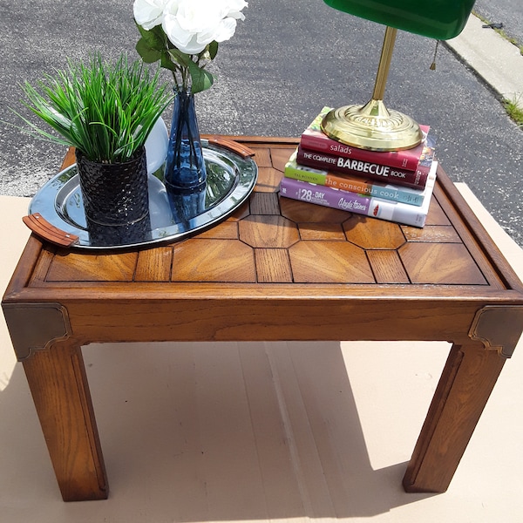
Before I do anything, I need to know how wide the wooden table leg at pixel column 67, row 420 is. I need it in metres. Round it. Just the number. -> 0.09
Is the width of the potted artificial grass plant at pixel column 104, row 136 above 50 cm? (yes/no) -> No
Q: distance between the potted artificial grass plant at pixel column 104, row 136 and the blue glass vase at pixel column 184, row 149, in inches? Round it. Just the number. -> 9
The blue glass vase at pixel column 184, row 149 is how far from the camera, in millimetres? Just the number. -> 1587
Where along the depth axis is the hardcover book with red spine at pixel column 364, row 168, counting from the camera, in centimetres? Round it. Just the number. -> 157
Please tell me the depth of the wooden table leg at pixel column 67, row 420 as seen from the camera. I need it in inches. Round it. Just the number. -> 57
